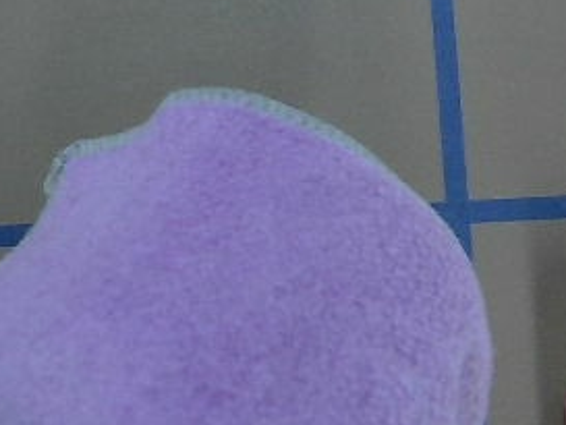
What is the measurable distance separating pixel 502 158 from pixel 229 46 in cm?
13.1

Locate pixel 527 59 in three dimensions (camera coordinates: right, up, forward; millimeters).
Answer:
(108, 69, 439)

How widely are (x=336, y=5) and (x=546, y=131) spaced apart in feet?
0.353

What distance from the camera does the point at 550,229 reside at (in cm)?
43.6

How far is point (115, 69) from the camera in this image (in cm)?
43.5

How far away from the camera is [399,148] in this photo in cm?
43.6

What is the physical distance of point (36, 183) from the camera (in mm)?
432

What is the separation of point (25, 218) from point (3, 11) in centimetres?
9.9

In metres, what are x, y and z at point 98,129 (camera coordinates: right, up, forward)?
(-0.085, 0.038, 0.434)

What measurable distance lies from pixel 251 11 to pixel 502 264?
6.21 inches

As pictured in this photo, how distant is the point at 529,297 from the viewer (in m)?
0.435

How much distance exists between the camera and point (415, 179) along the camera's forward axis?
1.430ft

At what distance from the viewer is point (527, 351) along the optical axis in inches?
17.08

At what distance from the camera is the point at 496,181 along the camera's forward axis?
0.437 meters

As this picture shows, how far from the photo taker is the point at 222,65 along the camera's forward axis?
0.436 meters

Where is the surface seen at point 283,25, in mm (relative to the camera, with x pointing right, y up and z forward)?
(0, 85, 437)

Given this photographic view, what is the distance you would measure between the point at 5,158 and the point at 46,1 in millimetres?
77
